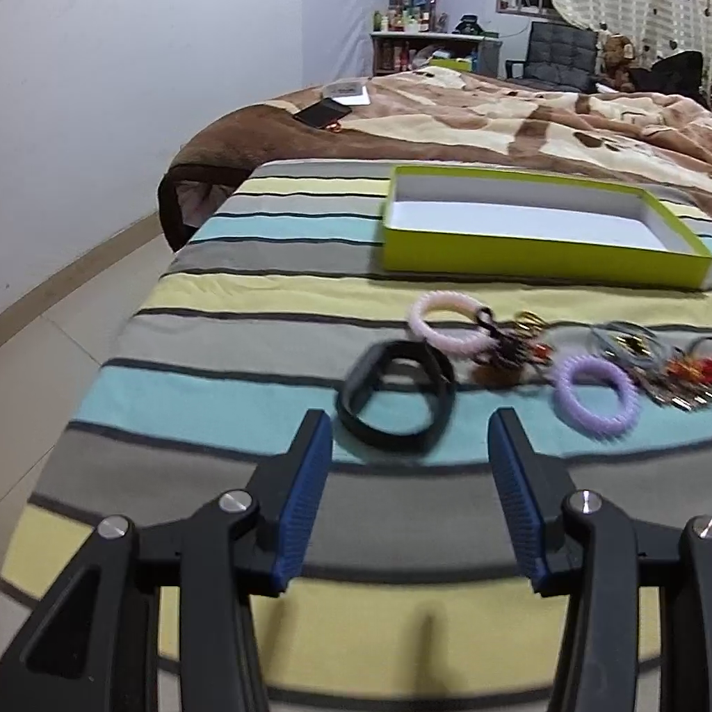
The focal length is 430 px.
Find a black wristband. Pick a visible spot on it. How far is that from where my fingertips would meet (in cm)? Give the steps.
Where the fingertips would meet: pixel (407, 420), depth ≈ 13.1 cm
Black wristband: pixel (369, 370), depth ≈ 21.1 cm
Ahead = object depth - fingertip depth = 21.1 - 13.1 = 8.0 cm
Right of the fingertips ≈ -1.9 cm
Down from the fingertips ≈ -0.4 cm
Total distance = √(ahead² + right² + down²) = √(8.0² + (-1.9)² + (-0.4)²) = 8.2 cm
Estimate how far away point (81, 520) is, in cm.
13.3
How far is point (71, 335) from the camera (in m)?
0.973
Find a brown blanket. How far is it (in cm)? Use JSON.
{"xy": [446, 119], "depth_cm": 92.3}
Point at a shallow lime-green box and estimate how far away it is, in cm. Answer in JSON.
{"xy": [450, 219], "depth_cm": 38.5}
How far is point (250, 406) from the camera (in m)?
0.203
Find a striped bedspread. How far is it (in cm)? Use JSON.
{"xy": [411, 611], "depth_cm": 12.6}
